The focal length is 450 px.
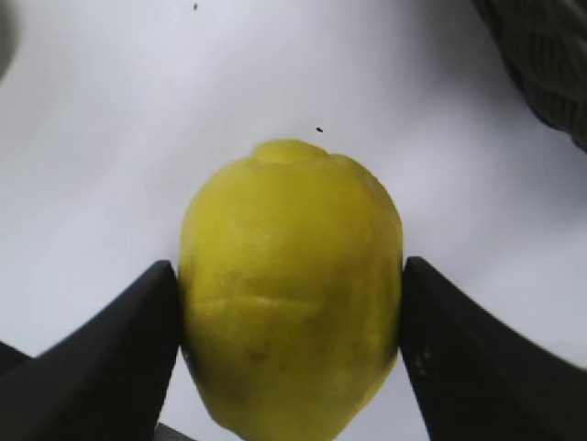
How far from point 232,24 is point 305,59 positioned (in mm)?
28

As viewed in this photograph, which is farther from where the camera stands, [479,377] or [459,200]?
[459,200]

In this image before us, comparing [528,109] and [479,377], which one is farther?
[528,109]

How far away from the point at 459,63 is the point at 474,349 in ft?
0.386

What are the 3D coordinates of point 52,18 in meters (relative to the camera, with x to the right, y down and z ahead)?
(-0.084, -0.064, 0.157)

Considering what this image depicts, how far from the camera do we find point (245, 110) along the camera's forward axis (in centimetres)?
17.0

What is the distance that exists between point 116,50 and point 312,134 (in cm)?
7.7

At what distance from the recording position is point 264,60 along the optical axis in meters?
0.163

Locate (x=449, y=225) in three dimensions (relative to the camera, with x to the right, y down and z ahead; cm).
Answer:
(6.4, 0.9, 18.8)

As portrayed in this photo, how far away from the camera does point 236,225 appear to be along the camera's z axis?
0.099 m

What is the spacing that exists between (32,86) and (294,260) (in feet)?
0.432

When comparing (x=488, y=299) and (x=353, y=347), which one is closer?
(x=353, y=347)

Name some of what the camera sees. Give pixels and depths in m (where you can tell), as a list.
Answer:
- basket (550,54)
- lemon (293,286): 0.095 m

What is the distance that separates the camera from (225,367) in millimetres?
101

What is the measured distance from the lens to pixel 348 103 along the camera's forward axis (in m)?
0.168

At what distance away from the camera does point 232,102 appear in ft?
0.553

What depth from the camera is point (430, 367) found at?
0.097 m

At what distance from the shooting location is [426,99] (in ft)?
0.550
